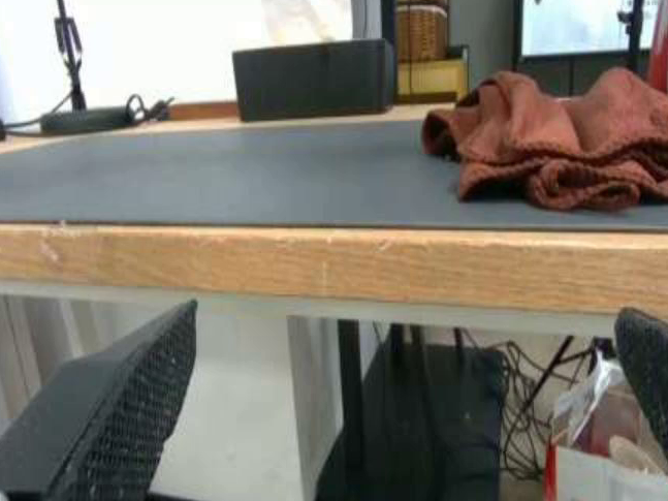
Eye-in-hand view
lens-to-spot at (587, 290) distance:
18 centimetres
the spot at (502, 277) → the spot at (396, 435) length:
119 centimetres
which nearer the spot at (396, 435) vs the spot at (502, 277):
the spot at (502, 277)
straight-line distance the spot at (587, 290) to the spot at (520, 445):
124 centimetres
